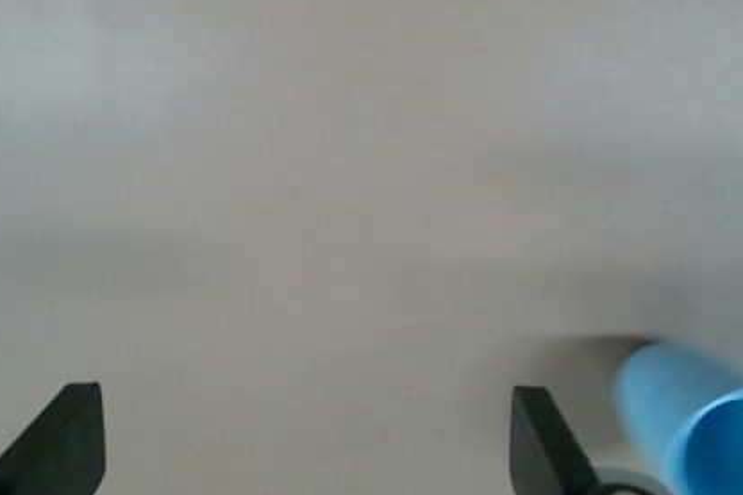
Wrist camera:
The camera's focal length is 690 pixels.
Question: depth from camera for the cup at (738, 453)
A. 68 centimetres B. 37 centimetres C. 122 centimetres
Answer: B

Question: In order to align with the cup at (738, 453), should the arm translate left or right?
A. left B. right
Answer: B

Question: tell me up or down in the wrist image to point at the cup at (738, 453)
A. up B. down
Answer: B

